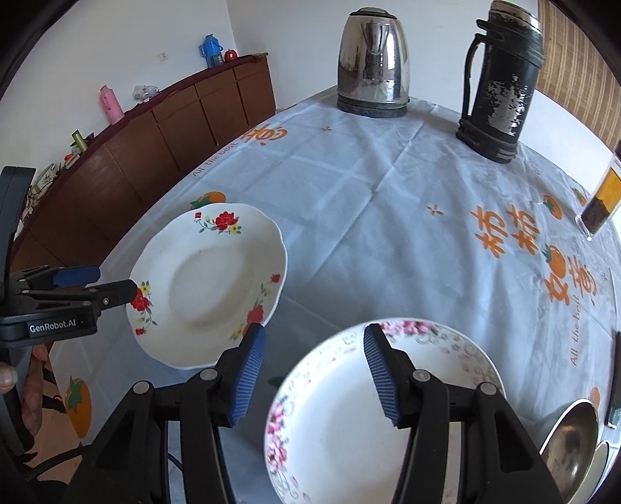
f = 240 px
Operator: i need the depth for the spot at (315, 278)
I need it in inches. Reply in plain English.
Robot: In camera coordinates, the spot at (315, 278) has a depth of 8.8 in.
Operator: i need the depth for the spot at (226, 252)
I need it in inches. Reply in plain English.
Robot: In camera coordinates, the spot at (226, 252) has a depth of 9.5 in.
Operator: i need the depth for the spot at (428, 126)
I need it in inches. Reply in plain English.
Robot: In camera coordinates, the spot at (428, 126) has a depth of 15.1 in.
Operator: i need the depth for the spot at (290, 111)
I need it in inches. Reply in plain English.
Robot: In camera coordinates, the spot at (290, 111) has a depth of 17.4 in.
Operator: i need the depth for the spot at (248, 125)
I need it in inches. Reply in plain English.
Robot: In camera coordinates, the spot at (248, 125) has a depth of 76.4 in.
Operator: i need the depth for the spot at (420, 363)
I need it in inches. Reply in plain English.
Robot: In camera coordinates, the spot at (420, 363) has a depth of 6.3 in.
